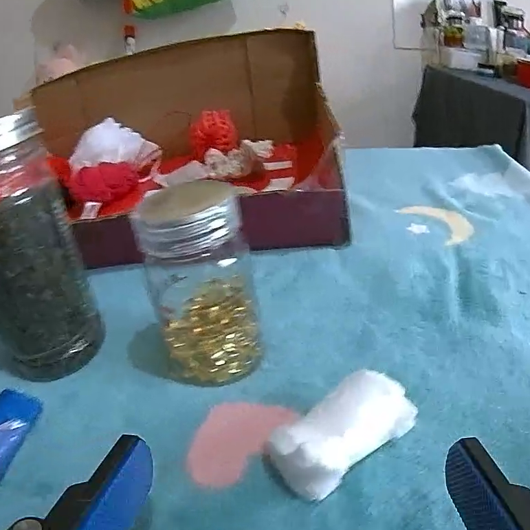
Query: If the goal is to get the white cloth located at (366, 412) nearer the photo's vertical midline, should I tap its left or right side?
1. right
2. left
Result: 1. right
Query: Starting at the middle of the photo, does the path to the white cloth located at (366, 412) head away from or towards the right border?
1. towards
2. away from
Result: 1. towards
